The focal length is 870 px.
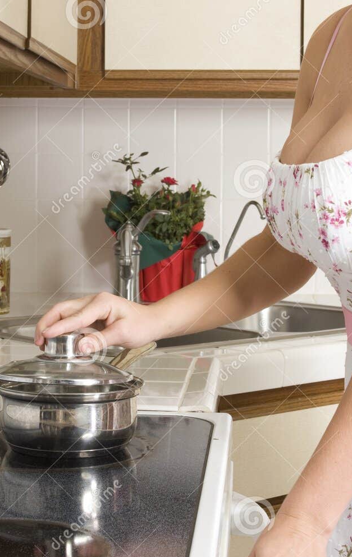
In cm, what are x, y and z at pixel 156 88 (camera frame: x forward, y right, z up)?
(191, -4, 42)

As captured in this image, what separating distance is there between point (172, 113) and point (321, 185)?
131 cm

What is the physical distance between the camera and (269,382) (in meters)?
1.52

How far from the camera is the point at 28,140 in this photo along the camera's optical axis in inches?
86.4

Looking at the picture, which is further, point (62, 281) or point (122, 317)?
point (62, 281)

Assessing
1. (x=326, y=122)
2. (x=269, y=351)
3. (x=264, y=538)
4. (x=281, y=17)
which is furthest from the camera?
(x=281, y=17)

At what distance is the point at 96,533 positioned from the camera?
697mm

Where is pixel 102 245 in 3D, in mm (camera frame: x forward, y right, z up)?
(2208, -187, 84)

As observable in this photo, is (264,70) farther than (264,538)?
Yes

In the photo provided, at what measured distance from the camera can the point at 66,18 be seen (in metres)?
1.79

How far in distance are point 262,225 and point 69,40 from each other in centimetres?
68

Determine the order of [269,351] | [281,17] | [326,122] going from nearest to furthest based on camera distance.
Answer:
[326,122]
[269,351]
[281,17]

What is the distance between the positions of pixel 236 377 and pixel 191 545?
2.68 ft

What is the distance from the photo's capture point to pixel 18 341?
1.62 meters

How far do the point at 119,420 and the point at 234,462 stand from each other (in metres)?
0.65

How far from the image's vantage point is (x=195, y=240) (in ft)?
6.86

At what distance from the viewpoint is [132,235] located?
80.4 inches

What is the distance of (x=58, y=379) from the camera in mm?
890

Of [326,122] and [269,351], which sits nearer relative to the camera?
[326,122]

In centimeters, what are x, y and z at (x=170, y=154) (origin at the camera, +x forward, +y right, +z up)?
(219, -1, 31)

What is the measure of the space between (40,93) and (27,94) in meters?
0.05

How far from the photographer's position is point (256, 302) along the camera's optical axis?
1.13 m

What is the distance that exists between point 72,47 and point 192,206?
0.46m
